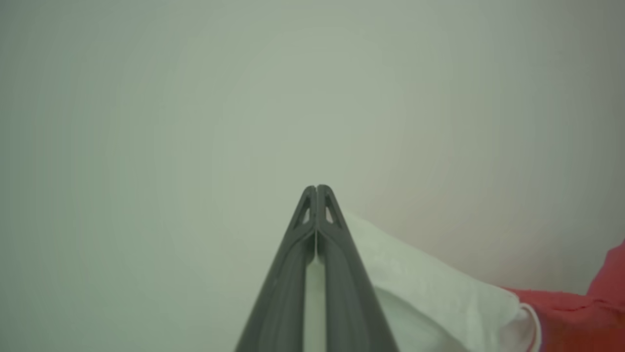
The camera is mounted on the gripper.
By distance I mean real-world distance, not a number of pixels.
### Distance, the point at [217, 23] to the point at [78, 295]?
36.2 centimeters.

### Distance, the point at [59, 294] to the point at [129, 213]?
10.3 centimeters.

### Distance, the point at [387, 157] to the point at [333, 47]?
18.6 centimeters.

